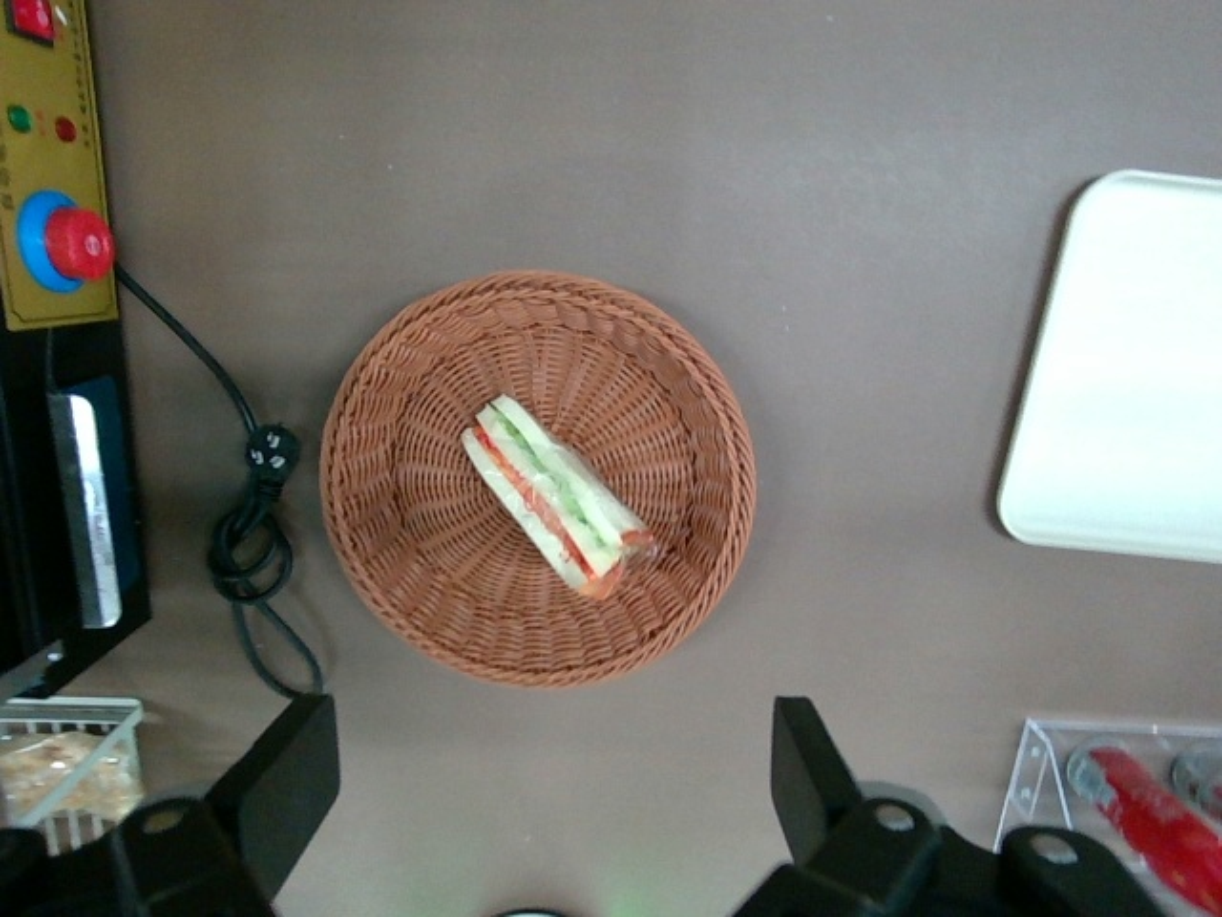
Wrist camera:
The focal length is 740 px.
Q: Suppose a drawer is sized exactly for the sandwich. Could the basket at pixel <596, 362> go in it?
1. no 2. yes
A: 1. no
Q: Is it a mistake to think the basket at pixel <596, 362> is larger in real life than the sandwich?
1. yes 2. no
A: 2. no
